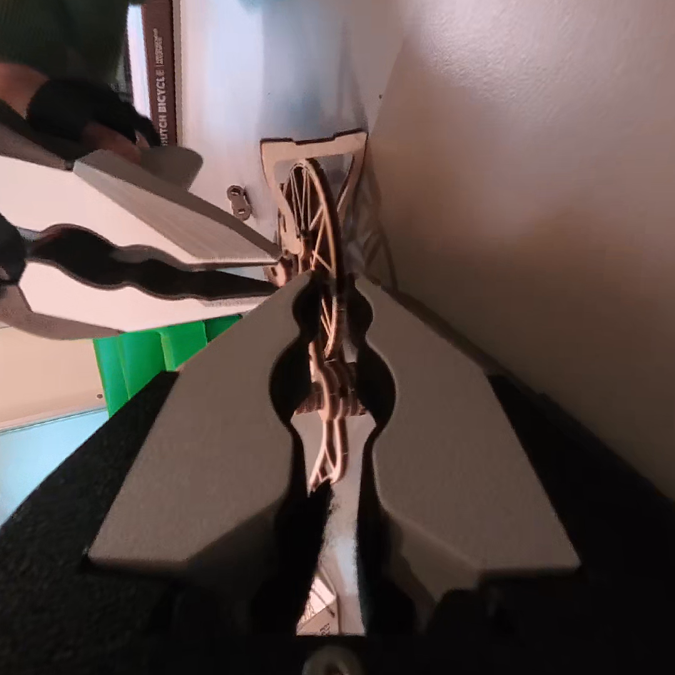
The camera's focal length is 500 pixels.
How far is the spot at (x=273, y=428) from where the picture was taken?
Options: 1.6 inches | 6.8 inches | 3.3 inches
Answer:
3.3 inches
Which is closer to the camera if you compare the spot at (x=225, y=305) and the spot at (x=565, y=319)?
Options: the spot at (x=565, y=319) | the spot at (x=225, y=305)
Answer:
the spot at (x=565, y=319)
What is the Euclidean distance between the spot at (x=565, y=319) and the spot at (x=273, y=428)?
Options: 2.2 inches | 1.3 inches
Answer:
2.2 inches
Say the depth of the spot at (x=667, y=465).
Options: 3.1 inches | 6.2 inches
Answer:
3.1 inches
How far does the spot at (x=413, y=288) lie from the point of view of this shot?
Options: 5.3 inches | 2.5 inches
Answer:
5.3 inches
